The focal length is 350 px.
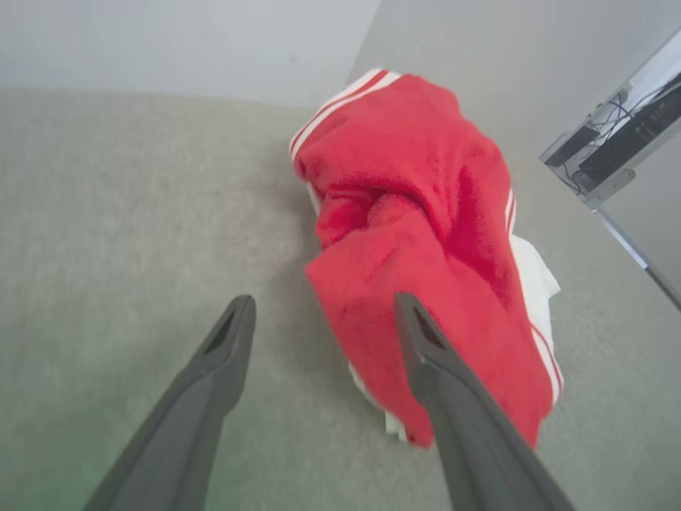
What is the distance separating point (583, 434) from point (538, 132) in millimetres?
833

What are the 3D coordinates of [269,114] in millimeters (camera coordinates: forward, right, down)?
(293, -61, -121)

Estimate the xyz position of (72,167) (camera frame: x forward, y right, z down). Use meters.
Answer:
(0.182, -0.148, -0.048)

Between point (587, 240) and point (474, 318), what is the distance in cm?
34.0

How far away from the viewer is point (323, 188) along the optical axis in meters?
0.187

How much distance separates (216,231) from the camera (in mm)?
191

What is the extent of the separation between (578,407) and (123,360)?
263 millimetres

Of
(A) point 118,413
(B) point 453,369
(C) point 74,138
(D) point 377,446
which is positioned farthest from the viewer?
(C) point 74,138

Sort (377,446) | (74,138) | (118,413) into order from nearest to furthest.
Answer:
(118,413) → (377,446) → (74,138)

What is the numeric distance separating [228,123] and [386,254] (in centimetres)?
18.3

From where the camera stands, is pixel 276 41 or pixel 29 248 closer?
pixel 29 248

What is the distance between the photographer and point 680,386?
1.028ft

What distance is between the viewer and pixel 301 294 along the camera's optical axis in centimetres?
18.6

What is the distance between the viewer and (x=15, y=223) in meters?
0.150

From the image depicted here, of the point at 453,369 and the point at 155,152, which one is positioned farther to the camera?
the point at 155,152

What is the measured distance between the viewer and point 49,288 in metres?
0.139

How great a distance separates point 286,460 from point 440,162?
15.6 cm

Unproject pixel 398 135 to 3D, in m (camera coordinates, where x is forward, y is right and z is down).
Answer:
(0.182, 0.030, -0.063)

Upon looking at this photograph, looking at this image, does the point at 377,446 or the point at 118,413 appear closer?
the point at 118,413

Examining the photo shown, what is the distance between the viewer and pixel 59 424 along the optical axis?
11.5cm

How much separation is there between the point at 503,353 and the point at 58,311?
18.2cm

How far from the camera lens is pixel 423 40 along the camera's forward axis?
0.511 meters

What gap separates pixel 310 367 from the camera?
0.539 feet
